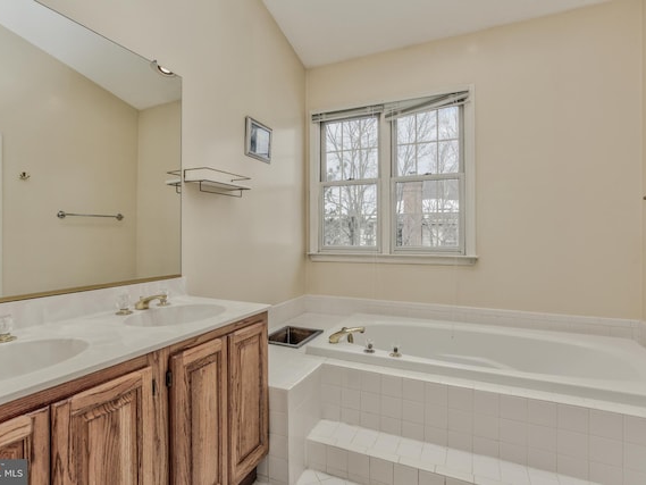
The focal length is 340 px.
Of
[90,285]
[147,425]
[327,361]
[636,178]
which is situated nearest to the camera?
[147,425]

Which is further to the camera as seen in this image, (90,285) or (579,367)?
(579,367)

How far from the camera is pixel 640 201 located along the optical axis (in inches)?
94.3

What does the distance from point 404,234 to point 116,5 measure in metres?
2.46

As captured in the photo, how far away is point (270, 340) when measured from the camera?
2.55 m

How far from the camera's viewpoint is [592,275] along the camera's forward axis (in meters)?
2.51

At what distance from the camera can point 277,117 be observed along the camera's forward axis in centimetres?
285

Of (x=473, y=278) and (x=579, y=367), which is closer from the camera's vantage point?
(x=579, y=367)

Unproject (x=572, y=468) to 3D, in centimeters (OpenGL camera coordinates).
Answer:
(111, -101, -157)

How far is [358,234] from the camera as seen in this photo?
126 inches

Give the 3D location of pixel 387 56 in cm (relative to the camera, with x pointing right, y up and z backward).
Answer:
(57, 164, -305)

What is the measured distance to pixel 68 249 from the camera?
4.44 ft

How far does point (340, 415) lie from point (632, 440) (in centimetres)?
131

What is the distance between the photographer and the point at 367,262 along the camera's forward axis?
315cm

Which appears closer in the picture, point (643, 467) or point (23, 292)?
point (23, 292)

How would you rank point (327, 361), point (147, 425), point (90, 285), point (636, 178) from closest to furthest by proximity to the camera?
1. point (147, 425)
2. point (90, 285)
3. point (327, 361)
4. point (636, 178)

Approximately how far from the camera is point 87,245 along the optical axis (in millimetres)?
1427

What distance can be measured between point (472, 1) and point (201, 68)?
202cm

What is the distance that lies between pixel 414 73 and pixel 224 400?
9.43 ft

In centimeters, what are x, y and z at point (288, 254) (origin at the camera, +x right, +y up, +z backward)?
(-31, -11, -304)

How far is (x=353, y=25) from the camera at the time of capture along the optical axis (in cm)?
280

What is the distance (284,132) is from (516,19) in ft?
6.43

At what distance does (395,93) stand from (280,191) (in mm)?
1321
